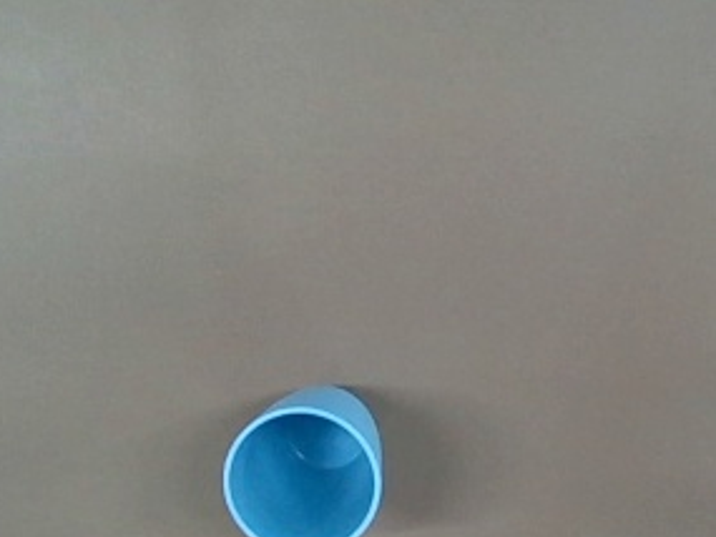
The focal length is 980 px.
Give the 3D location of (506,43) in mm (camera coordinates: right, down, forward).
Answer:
(84, -125, 555)

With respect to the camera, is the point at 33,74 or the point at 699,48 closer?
the point at 699,48

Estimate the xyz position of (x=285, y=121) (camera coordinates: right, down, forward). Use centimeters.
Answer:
(-4.1, -8.3, 57.1)

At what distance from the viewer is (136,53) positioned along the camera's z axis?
0.575m

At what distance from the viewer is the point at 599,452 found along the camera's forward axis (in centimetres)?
57.1

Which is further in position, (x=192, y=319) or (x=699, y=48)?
(x=192, y=319)

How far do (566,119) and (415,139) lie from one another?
0.283ft

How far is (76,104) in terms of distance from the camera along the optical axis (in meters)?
0.581

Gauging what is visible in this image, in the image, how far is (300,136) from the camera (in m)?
0.571

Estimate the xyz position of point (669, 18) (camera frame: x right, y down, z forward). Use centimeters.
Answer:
(17.4, -13.9, 54.5)

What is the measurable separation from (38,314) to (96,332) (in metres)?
0.036

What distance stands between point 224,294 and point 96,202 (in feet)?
0.299

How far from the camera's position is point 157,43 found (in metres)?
0.574

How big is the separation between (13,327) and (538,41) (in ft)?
1.151

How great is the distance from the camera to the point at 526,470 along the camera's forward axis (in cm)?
57.6

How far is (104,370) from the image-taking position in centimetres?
59.5

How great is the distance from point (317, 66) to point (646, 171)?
19.6 centimetres

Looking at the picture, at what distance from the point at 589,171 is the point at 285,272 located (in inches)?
7.30

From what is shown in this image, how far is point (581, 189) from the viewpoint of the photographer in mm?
558

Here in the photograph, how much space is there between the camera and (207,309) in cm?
58.5
